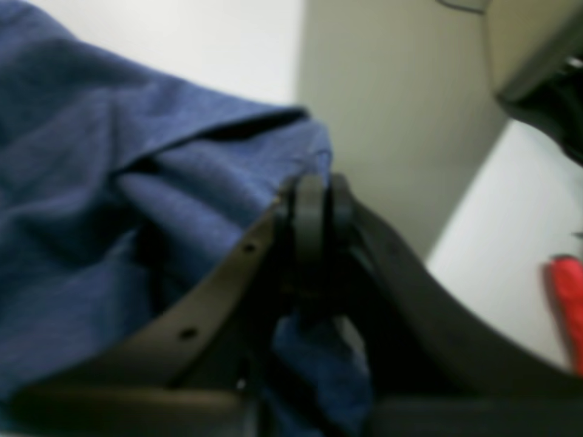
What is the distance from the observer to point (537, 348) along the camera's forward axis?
8.76 inches

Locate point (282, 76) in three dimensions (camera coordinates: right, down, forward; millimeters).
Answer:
(-7, -117, 276)

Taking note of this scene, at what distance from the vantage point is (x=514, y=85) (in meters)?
0.270

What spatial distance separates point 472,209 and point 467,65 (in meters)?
0.156

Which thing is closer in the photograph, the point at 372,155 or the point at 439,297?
the point at 439,297

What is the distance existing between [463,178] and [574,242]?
108 mm

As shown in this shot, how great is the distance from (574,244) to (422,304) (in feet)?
0.937

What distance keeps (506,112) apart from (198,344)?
13.56 inches

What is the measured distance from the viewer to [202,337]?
59 millimetres

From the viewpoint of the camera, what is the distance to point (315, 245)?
92mm

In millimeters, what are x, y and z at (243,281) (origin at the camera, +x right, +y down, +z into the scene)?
(-10, 14, 74)

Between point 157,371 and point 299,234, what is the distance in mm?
50

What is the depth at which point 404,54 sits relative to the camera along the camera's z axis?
12.01 inches

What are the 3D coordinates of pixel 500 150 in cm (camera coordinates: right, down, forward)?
(18.6, -6.0, 28.0)

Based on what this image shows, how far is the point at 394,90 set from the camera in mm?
288

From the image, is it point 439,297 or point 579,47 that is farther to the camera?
point 579,47

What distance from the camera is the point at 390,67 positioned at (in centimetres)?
29.7

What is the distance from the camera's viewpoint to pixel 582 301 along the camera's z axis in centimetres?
21.9

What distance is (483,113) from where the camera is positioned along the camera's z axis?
11.51 inches

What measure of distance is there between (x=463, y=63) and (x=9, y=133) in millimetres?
365
